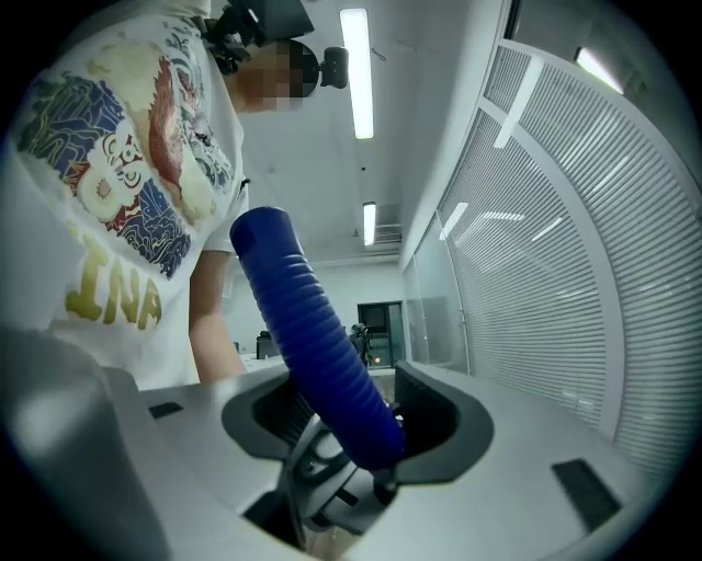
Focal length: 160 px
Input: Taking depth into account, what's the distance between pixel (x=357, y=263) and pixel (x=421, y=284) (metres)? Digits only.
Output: 2.17
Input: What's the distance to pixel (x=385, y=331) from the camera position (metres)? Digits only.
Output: 4.46
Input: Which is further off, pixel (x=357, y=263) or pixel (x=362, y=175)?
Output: pixel (x=357, y=263)
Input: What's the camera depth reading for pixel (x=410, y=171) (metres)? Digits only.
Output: 2.57
